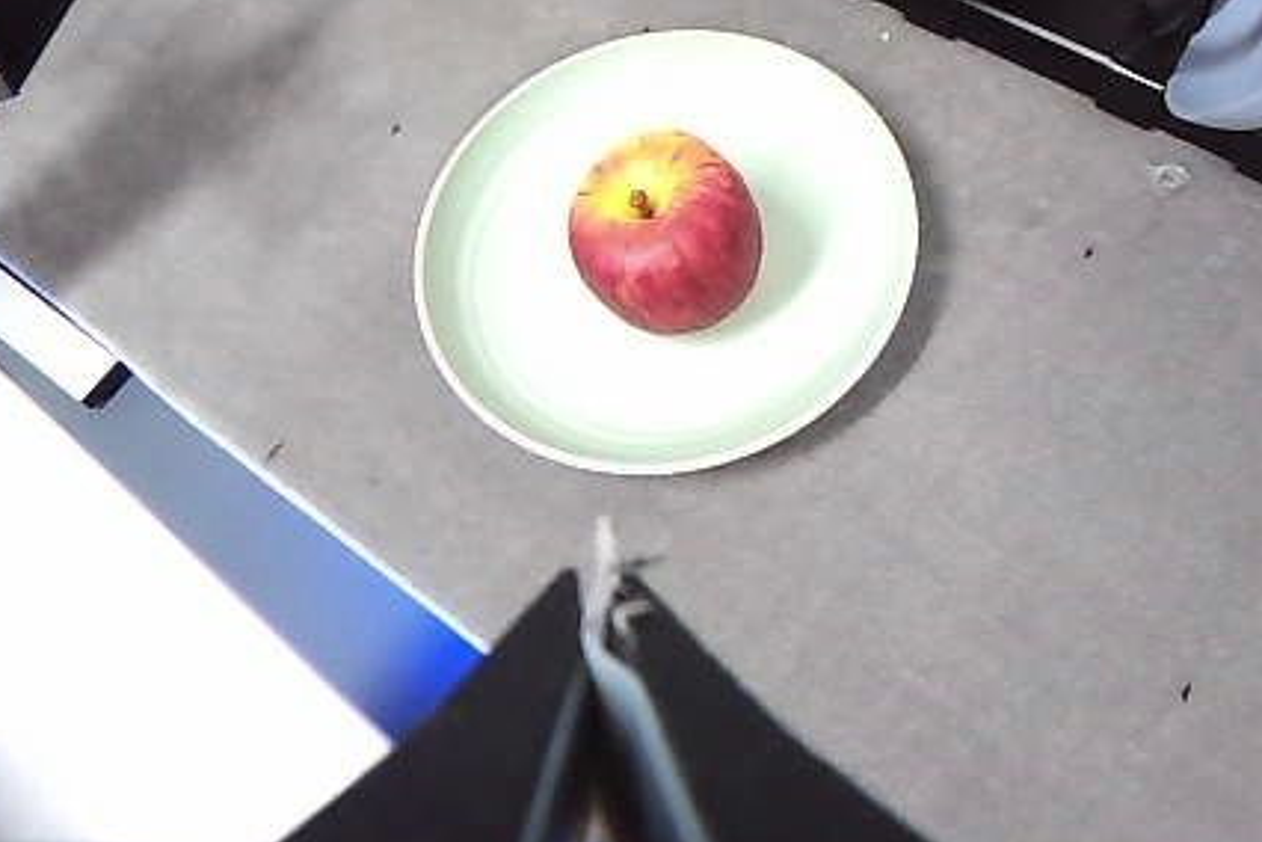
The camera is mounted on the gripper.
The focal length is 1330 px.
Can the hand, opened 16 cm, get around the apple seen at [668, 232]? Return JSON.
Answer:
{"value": true}
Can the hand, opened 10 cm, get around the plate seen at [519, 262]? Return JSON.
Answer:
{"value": false}
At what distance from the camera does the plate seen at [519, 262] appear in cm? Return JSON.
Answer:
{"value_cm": 55.3}
